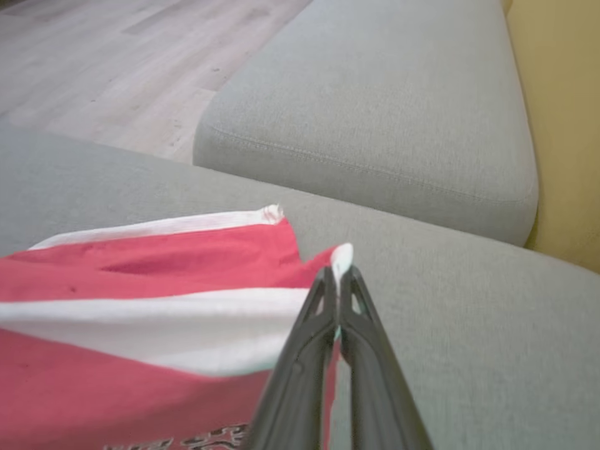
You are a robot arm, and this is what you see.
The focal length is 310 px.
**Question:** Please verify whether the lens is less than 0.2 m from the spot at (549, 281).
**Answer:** no

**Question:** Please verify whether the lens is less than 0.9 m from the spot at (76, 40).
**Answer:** no

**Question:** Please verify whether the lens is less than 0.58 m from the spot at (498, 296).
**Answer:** yes

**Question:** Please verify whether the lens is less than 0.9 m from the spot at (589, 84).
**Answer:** yes

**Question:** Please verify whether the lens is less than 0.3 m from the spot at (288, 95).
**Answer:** no

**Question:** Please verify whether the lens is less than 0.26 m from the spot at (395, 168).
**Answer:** no

